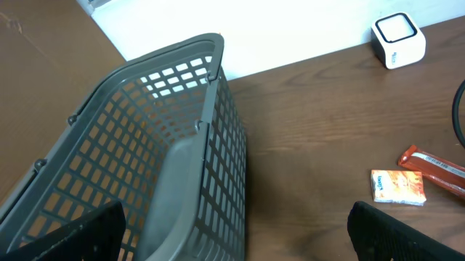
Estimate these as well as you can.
Q: In the direction the gripper is pointing, how far off is the reddish packet? No need to be exact. Reply in plain English.
A: It's 25 centimeters.
Q: The reddish packet, left or right of the fingertips, and how much? No need to be exact. Reply in plain English.
A: Just about 34 centimeters to the right.
